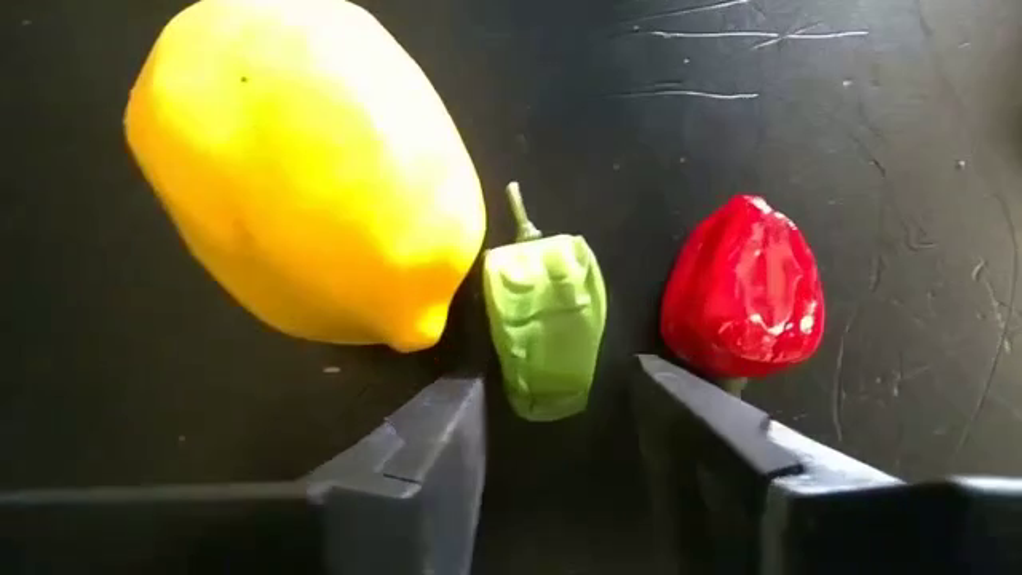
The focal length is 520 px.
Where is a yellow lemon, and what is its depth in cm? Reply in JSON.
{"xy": [296, 144], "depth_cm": 7.3}
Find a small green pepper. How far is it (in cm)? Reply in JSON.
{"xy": [545, 289], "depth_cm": 9.3}
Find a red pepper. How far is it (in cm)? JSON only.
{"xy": [743, 297], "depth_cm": 10.4}
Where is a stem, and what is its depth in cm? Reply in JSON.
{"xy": [519, 208], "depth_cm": 12.0}
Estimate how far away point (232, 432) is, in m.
0.11
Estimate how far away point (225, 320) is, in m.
0.11
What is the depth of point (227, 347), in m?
0.11
